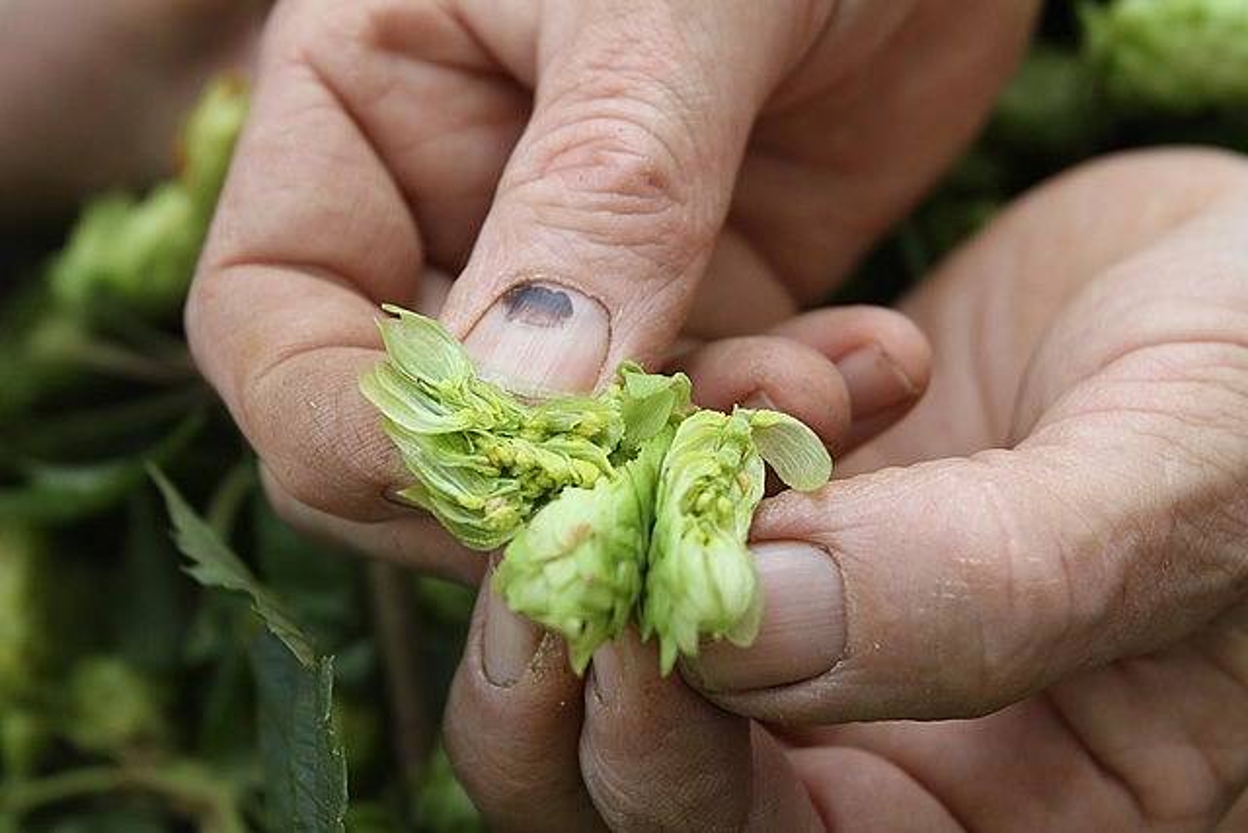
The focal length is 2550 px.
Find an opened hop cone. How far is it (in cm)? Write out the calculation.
Position in the image: (591, 490)
Edges: (361, 389), (751, 560)
Size in the image = √((751 − 361)² + (560 − 389)²) = 426 px
Real size ≈ 4.4 cm
Distance = focal length × real size ÷ size in the image = 2550 × 4.4 ÷ 426 = 26.3 cm
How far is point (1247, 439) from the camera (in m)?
0.29
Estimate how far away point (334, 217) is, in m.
0.34
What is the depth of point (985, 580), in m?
0.26
